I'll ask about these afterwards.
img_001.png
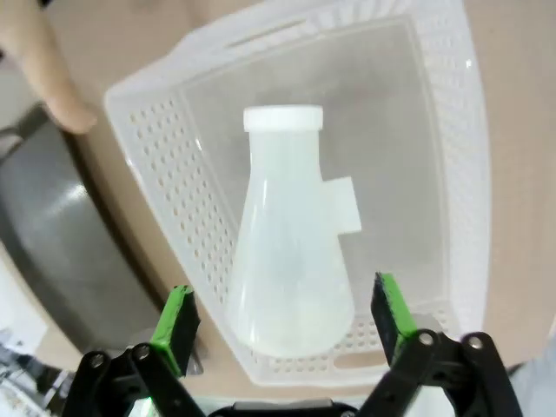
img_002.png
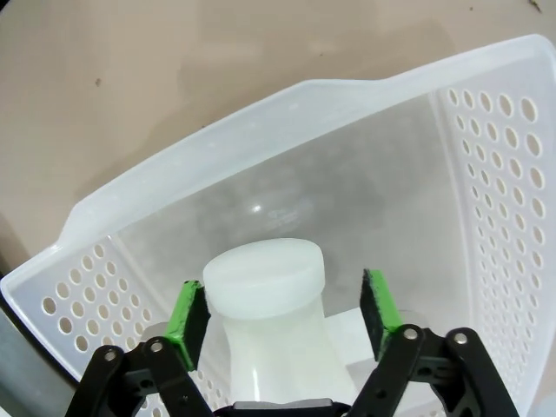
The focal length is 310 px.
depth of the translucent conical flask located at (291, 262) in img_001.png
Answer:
21.4 cm.
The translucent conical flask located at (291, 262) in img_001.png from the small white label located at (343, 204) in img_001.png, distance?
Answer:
7.8 cm.
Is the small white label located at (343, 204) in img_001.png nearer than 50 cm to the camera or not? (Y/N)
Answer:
Y.
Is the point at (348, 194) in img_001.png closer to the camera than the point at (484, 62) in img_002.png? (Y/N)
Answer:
N.
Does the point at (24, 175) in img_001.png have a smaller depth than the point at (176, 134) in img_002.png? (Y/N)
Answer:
N.
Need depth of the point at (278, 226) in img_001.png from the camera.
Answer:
21.1 cm.
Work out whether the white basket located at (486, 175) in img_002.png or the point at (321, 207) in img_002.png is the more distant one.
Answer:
The point at (321, 207) in img_002.png.
